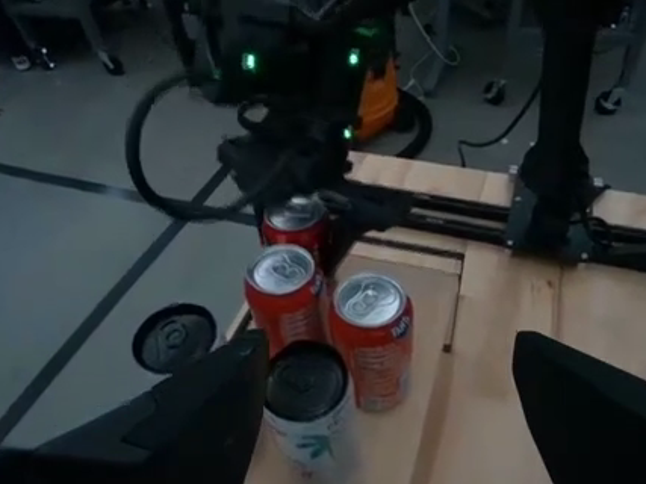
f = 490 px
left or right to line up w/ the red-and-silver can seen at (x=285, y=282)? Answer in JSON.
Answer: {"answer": "left"}
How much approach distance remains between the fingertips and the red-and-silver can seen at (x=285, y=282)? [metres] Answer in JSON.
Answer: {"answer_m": 0.245}
